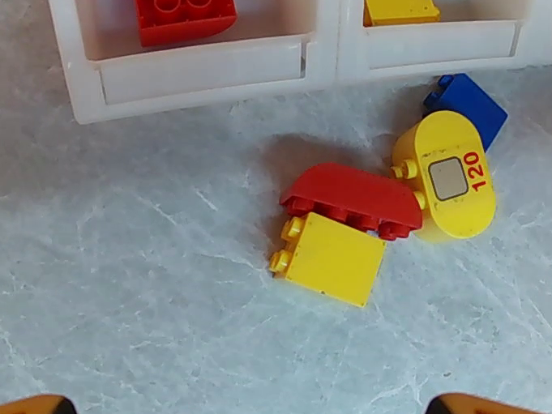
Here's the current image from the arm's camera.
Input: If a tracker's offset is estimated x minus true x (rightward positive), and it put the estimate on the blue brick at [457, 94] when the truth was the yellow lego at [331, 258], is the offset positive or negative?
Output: positive
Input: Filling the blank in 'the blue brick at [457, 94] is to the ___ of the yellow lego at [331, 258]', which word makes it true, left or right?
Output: right
